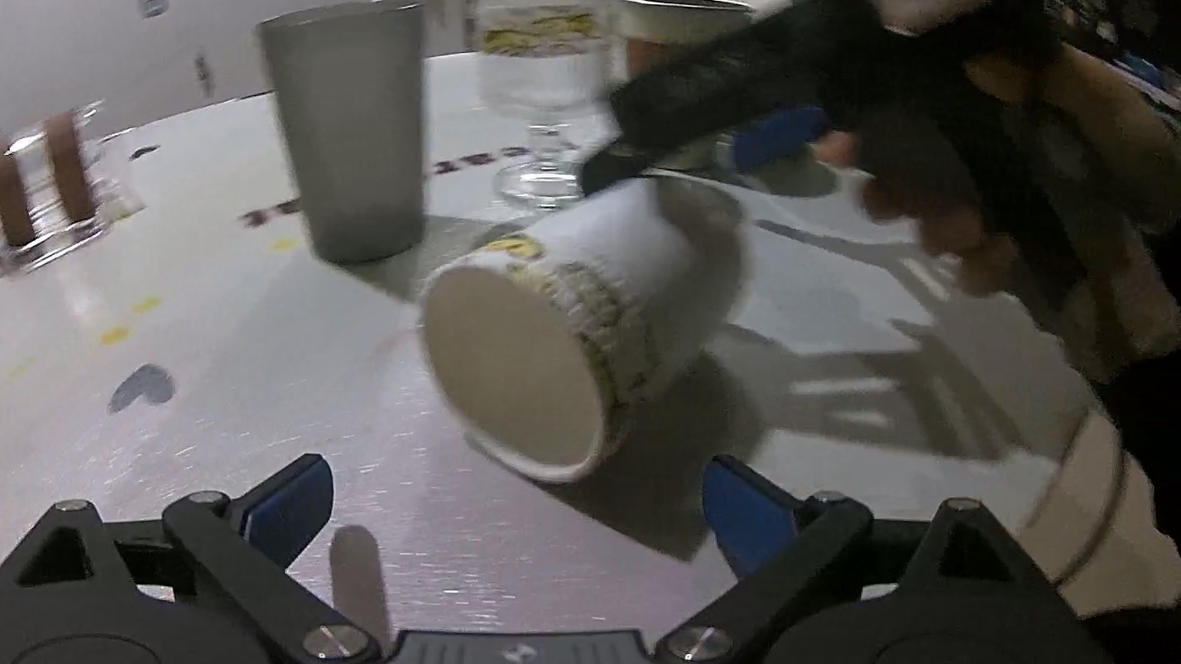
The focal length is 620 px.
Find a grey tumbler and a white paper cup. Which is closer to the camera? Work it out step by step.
Grey tumbler: at (352, 127), depth ~ 23.8 cm
White paper cup: at (586, 327), depth ~ 13.0 cm
Comparison: 13.0 < 23.8
Closer: white paper cup
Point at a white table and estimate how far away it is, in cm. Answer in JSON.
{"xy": [187, 377], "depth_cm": 21.0}
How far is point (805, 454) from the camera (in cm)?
17.2
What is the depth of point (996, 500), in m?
0.145
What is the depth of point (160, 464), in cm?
17.3
